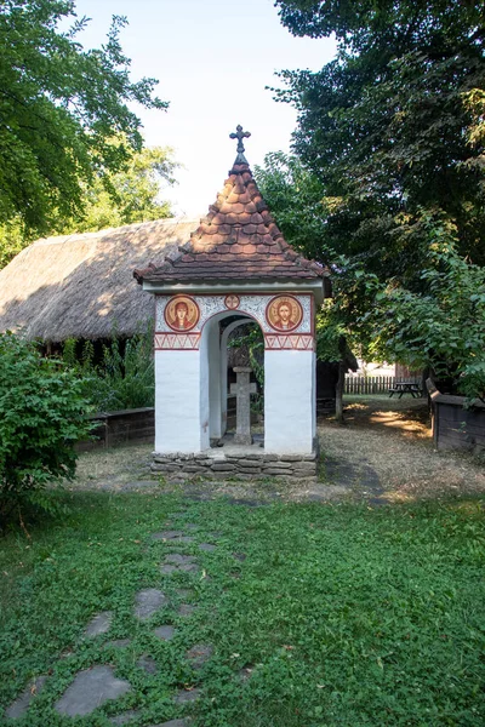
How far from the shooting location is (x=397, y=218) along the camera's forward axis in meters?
10.9

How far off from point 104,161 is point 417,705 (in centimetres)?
1106

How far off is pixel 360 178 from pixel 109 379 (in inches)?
272

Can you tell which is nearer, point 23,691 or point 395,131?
point 23,691

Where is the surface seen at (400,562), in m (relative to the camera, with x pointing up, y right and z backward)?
(-1.59, 1.26, -4.33)

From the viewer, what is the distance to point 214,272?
312 inches

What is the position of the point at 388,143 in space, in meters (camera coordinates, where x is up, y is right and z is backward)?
(4.79, 3.18, -11.80)

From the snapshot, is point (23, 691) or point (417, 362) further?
point (417, 362)

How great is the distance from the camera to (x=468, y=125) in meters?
10.1

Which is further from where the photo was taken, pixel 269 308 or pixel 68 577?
pixel 269 308

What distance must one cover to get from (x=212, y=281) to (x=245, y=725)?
6073 millimetres

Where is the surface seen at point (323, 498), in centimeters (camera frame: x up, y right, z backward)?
(-167, 99, -670)

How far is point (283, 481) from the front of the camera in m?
7.65

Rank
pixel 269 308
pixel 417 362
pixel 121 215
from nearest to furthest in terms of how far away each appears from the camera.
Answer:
1. pixel 417 362
2. pixel 269 308
3. pixel 121 215

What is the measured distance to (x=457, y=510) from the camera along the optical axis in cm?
596

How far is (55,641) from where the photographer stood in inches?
125

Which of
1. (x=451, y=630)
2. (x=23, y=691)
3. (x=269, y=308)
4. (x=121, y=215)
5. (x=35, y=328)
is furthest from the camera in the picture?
(x=121, y=215)

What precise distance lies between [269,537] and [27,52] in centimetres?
776

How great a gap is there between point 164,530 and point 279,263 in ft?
14.2

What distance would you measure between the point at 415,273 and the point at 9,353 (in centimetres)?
837

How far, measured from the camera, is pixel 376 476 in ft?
26.5

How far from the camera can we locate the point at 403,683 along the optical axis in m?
2.75

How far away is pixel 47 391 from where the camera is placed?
512cm
